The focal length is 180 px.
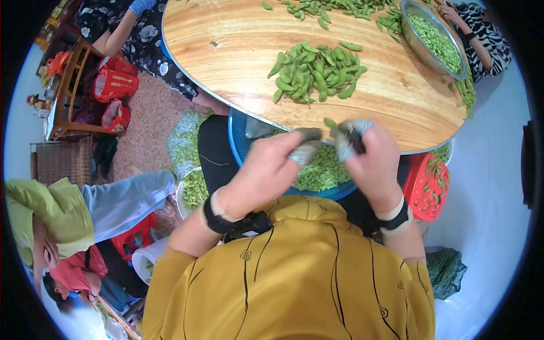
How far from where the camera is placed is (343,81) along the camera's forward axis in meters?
0.260

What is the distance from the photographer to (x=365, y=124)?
0.592ft

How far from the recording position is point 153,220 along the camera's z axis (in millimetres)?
1131

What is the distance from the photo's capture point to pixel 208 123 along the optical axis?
0.494m

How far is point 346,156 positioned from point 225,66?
27.9cm

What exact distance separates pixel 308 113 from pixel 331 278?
254 mm

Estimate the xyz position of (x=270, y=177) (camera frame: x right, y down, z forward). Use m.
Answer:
(0.001, 0.013, 0.197)

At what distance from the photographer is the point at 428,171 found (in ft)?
1.742

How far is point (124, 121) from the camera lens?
1.117 m

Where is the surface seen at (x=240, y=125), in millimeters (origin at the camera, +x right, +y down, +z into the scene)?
(-82, -112, 475)

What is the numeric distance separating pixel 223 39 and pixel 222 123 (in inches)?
9.88

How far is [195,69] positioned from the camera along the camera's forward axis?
12.08 inches

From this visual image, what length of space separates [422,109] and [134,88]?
185.8cm

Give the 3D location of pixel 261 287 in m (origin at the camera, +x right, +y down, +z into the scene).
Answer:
(-0.009, 0.128, 0.150)

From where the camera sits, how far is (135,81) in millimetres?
1102

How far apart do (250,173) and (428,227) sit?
2.524m

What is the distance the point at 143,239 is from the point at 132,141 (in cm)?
83.4

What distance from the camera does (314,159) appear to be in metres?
0.477
